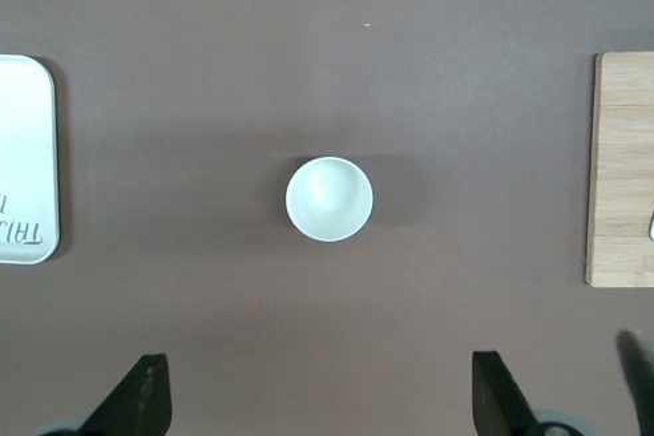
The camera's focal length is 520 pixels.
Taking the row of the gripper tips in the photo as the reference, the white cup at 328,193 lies above it.
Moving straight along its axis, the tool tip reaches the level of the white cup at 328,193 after 14.7 inches.
